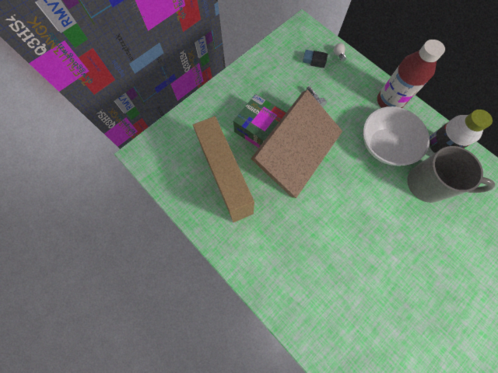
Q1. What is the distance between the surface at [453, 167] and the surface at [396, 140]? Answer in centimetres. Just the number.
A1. 9.9

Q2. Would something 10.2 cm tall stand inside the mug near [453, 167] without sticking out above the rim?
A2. no

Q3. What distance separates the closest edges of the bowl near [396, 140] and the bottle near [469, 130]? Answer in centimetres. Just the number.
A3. 1.2

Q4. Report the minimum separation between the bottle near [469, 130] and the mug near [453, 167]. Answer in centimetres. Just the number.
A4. 1.4

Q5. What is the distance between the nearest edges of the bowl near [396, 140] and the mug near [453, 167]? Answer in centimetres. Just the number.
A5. 0.5

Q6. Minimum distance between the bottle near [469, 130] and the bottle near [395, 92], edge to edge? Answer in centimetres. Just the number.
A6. 7.1

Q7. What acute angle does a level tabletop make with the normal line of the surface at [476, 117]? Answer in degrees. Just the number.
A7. 89

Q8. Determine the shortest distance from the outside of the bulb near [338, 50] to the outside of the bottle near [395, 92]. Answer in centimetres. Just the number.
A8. 9.3

